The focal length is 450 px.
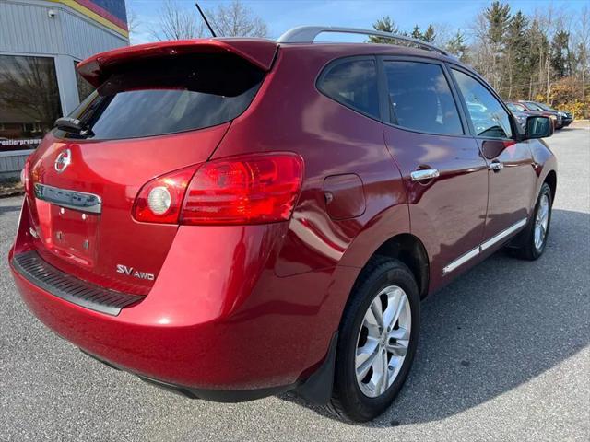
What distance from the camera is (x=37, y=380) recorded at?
2.59 metres

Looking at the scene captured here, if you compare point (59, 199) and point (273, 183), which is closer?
point (273, 183)

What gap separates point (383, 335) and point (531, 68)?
179ft

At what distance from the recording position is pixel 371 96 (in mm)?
2266

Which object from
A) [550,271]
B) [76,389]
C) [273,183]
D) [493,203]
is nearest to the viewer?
[273,183]

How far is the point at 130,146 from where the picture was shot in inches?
70.2

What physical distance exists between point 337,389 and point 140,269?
101cm

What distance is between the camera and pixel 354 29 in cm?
256

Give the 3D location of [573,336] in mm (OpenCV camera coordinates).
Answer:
(1865, 774, 3039)

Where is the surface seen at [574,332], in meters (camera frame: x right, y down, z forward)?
(1.90, 0.76, 3.09)

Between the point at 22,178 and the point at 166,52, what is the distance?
1.18m

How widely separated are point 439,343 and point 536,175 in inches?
83.7

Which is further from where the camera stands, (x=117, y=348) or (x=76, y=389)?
(x=76, y=389)

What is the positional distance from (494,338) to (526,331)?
10.6 inches

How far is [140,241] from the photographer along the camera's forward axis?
171cm

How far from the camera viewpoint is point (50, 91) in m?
10.2

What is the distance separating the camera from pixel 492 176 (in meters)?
3.20

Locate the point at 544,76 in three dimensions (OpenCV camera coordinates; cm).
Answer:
(2492, -1442, 4541)

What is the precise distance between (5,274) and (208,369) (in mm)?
3464

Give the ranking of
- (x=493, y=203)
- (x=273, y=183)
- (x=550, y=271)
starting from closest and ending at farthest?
1. (x=273, y=183)
2. (x=493, y=203)
3. (x=550, y=271)

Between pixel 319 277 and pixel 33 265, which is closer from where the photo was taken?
pixel 319 277

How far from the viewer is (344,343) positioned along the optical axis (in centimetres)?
196

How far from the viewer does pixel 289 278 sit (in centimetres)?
165
